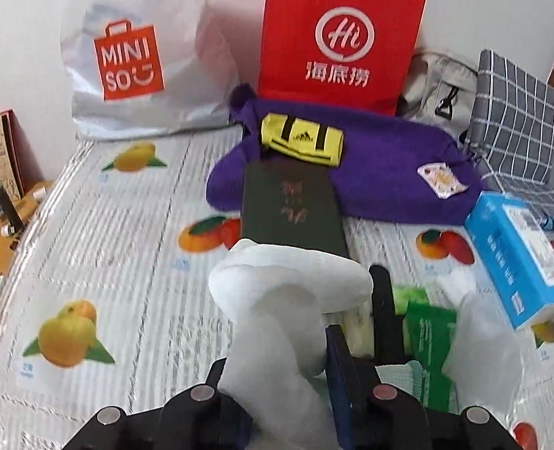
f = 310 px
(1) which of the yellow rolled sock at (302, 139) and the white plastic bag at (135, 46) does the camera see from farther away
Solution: the yellow rolled sock
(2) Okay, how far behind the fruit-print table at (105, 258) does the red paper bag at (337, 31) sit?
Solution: 11.1 centimeters
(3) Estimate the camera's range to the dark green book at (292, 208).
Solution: 23.9 centimeters
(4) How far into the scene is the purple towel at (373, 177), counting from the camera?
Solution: 38.2 centimeters
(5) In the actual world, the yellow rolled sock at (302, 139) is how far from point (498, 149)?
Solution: 35.0 centimeters
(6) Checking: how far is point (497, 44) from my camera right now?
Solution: 46.4 centimeters
